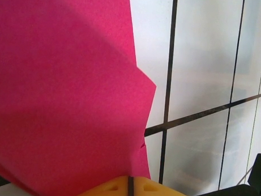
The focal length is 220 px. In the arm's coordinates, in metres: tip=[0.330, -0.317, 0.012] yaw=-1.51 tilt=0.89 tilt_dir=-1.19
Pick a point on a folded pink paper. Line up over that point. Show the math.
Folded pink paper: at (44, 82)
Spot straight below the gripper: (124, 184)
Error right in the picture ≈ -0.034 m
Error up in the picture ≈ 0.046 m
Picture right, in the arm's axes = (cos(yaw), sin(yaw)) = (cos(-1.51), sin(-1.51)) = (0.061, -0.998)
Picture up, in the arm's axes = (-sin(yaw), cos(yaw)) = (0.998, 0.061)
Move = error right * picture right + error up * picture up = -0.034 * (0.061, -0.998) + 0.046 * (0.998, 0.061) = (0.044, 0.037) m
Target = tip + move = (0.330, -0.317) + (0.044, 0.037) = (0.374, -0.280) m
Length of the move = sqrt(0.044^2 + 0.037^2) = 0.057 m
Lined up before the move (within 0.02 m)? 0.057 >= 0.02, so no
